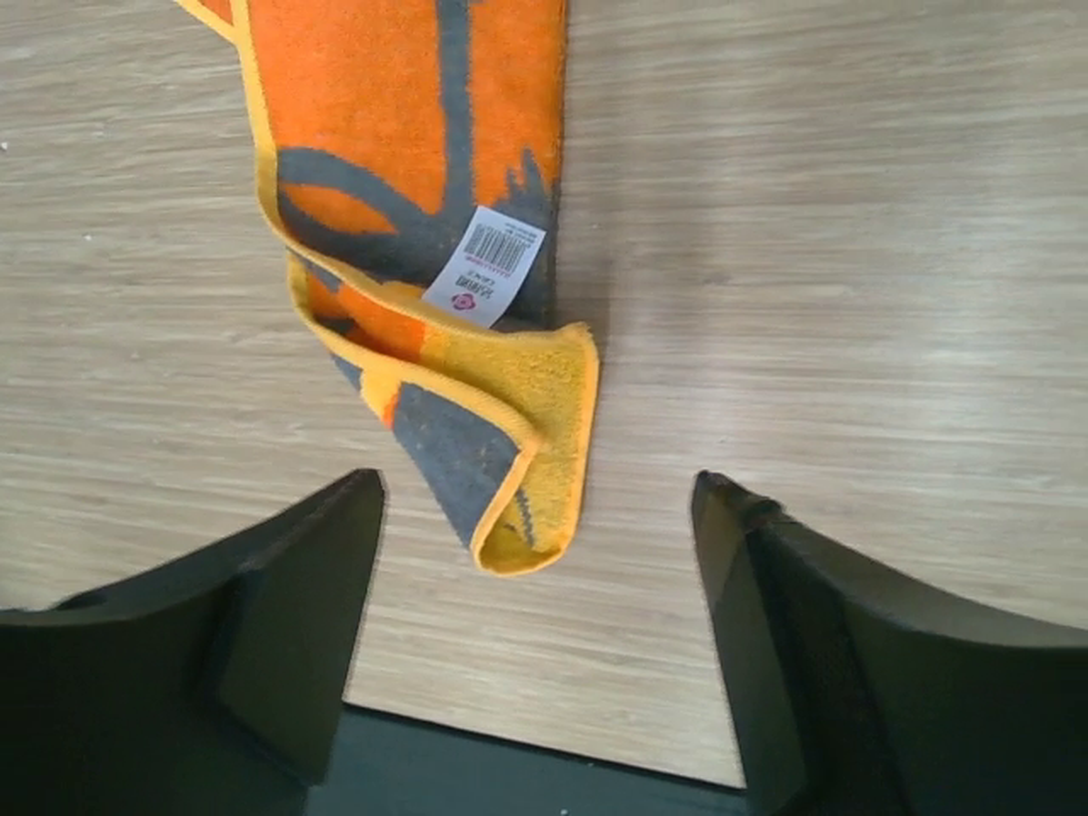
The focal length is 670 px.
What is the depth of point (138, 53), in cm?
29.1
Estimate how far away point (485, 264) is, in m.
0.261
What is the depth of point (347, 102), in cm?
25.7
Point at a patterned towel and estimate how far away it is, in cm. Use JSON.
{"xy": [402, 114], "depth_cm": 25.5}
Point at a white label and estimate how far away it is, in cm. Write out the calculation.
Location: (485, 272)
Endpoints: (457, 315), (516, 219)
Size in the image = sqrt((516 - 457)**2 + (315 - 219)**2) = 113 px
Physical size ~ 4.4 cm
Depth = focal length * physical size / size in the image = 670 * 4.4 / 113 = 26.1 cm
